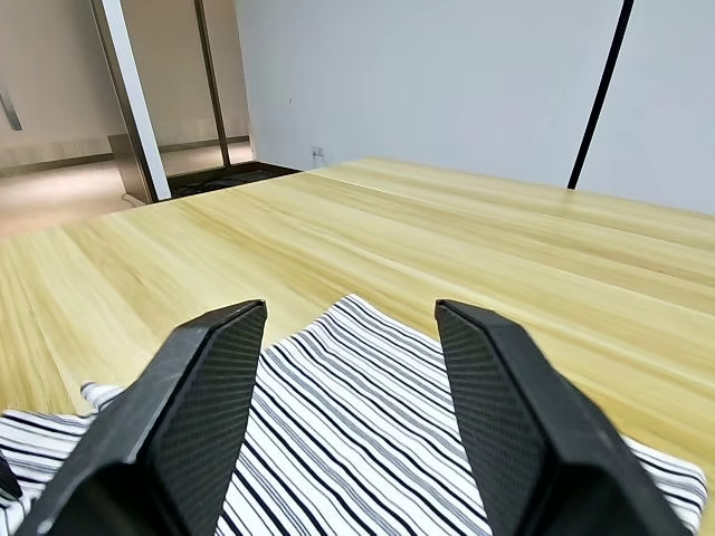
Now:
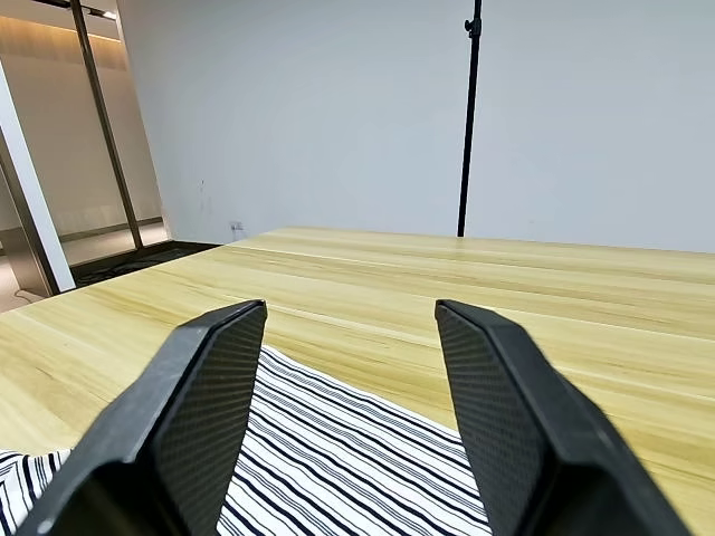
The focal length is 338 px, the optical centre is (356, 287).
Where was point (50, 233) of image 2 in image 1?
[151, 143]
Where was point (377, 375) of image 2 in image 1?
hidden
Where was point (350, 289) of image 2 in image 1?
[428, 236]
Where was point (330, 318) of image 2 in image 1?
[402, 266]
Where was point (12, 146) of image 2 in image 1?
[118, 52]
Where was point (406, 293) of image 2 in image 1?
[492, 249]
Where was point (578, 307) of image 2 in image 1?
[711, 300]
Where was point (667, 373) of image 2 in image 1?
out of view
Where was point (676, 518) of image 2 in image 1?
on the gripper
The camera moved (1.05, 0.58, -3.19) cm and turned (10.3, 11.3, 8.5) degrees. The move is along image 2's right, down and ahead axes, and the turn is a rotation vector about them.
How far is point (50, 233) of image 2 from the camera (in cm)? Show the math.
In image 1: (151, 143)
Lens distortion: small
With the camera's turn undone = (151, 143) rotated by (-10.3, -11.3, -8.5) degrees = (44, 233)
Disparity in x = 44 − 50 = -6 px, too small to triangulate
Estimated depth ≈ 144.5 cm
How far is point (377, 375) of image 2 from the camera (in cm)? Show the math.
In image 1: hidden, so can't triangulate
Estimated depth ≈ 34.6 cm
